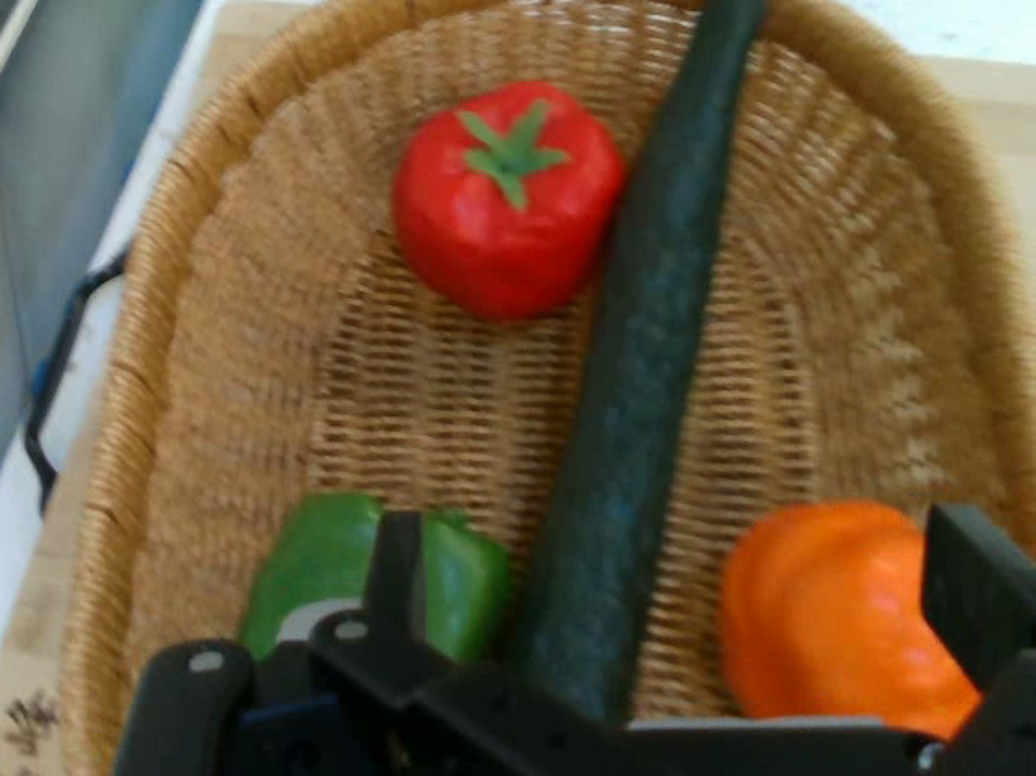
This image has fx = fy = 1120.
Q: Along the camera's axes, how far is it from the green pepper located at (312,578) to the basket located at (286,365) in each of left/right, up/down and forward/back?
A: Left: 2.1cm, then up: 5.5cm, then forward: 9.1cm.
Q: On screen, relative to the basket located at (286,365), is the orange tomato located at (825,636) up or down?
A: Down.
Q: Toward which side of the frame must the red tomato located at (508,180) be moved to get to the orange tomato located at (825,636)? Say left or right.
A: Right.
Q: What is the camera-frame offset (left/right, up/down, forward/back) of the long dark cucumber located at (579,634) relative to the green pepper located at (312,578)?
A: Right: 7.2cm, then down: 1.8cm, then forward: 1.2cm.
Q: Which direction in the image, down or up, should the red tomato located at (508,180) be moved toward the orange tomato located at (825,636)?
A: Down.
